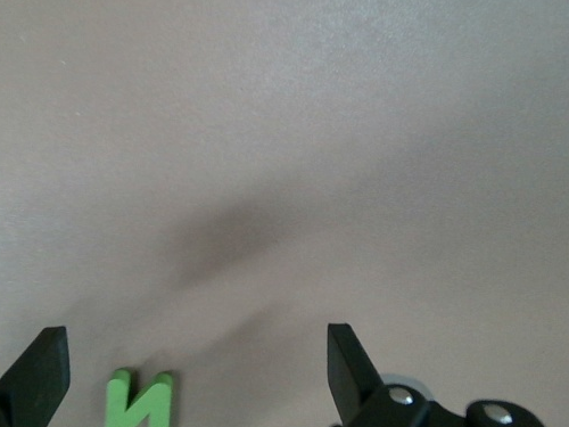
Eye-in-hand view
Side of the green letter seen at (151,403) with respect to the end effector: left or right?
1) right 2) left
2
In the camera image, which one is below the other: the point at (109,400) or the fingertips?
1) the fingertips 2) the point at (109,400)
2
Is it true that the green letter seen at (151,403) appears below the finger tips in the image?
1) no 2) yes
2
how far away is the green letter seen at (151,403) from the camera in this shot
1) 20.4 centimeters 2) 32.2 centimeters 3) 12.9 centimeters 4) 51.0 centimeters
1
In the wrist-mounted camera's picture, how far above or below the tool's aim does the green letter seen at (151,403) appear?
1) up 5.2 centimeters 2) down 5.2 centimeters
2
